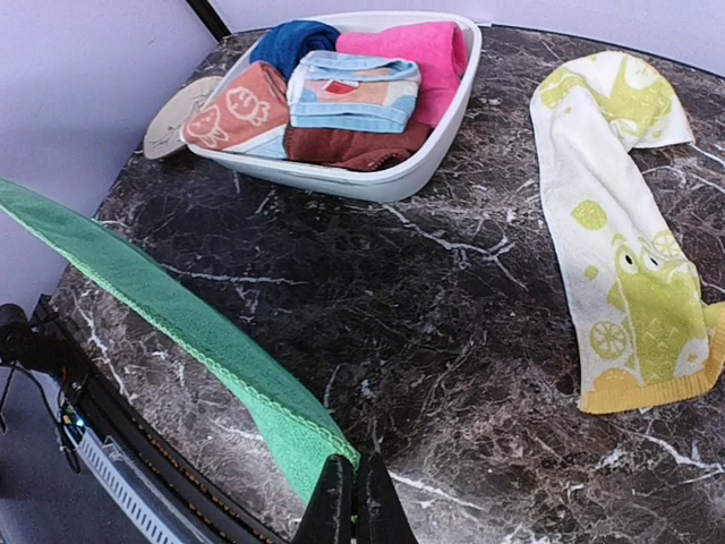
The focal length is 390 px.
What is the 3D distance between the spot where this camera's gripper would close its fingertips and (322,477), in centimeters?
1.7

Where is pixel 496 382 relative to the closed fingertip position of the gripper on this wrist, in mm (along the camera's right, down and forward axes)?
(122, 41, 211)

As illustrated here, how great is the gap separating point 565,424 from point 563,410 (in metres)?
0.01

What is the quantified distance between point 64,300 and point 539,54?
34.38 inches

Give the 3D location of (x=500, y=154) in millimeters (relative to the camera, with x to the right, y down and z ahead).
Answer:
(161, -128, 389)

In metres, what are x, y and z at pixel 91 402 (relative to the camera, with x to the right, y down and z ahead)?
(-0.381, 0.190, 0.457)

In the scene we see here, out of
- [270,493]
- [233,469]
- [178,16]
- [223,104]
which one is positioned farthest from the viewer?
[178,16]

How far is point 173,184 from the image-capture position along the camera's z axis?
0.57m

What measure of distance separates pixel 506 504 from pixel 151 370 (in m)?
0.43

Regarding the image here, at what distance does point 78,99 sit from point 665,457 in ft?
3.29

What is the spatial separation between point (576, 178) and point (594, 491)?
28.0 centimetres

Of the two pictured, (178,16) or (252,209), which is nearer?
(252,209)

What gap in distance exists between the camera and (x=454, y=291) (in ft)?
1.15

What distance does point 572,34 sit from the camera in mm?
436

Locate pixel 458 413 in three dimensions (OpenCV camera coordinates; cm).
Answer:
(9.0, 11.9, 30.6)

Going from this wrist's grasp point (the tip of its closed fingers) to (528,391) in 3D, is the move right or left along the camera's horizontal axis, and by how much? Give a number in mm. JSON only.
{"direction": "right", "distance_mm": 147}

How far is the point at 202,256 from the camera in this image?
18.97 inches

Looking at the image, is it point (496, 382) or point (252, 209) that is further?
point (252, 209)

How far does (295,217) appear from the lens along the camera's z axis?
1.479 feet

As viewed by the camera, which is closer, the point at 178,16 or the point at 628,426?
the point at 628,426

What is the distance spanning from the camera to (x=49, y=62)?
1.632 feet

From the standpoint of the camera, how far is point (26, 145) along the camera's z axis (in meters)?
0.52

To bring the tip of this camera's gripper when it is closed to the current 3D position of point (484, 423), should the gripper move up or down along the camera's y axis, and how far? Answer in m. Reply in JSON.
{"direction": "down", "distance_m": 0.074}

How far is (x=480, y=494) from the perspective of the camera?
10.69 inches

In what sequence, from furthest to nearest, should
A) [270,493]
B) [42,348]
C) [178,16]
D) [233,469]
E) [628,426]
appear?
[178,16] > [42,348] > [233,469] > [270,493] > [628,426]

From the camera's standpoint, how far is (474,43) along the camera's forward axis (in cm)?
36.0
